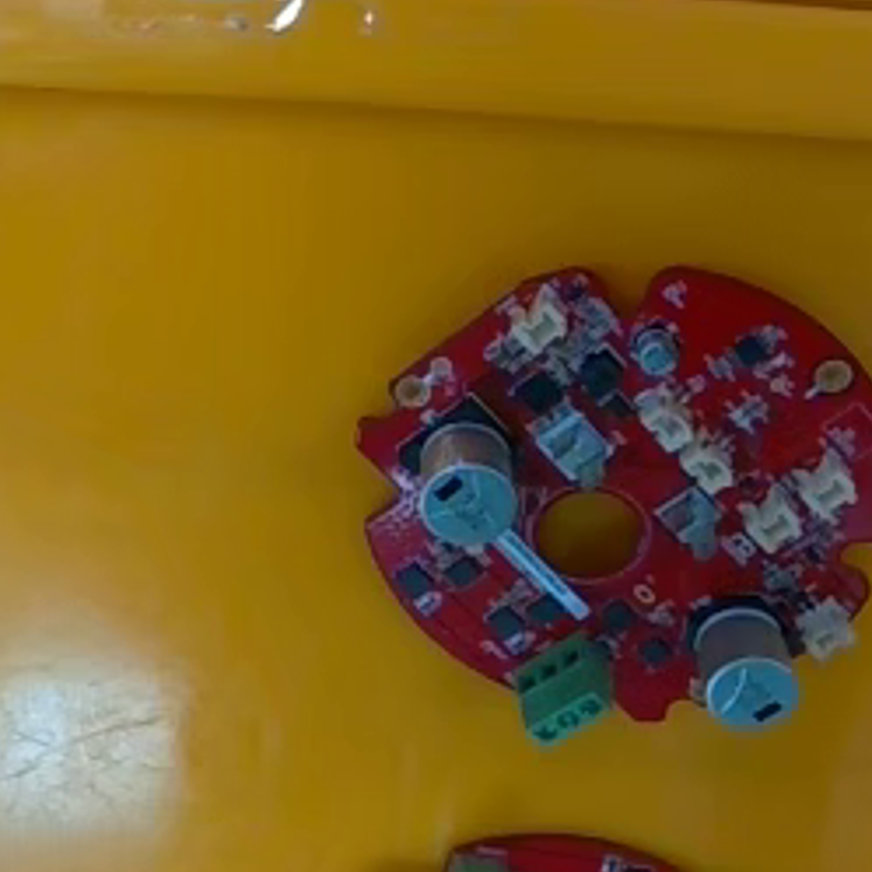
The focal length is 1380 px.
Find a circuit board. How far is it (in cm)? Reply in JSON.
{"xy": [737, 439], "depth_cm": 23.2}
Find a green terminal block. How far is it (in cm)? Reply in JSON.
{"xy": [576, 681], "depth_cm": 25.1}
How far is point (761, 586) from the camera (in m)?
0.247
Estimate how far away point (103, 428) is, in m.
0.246
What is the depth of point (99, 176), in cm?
22.9
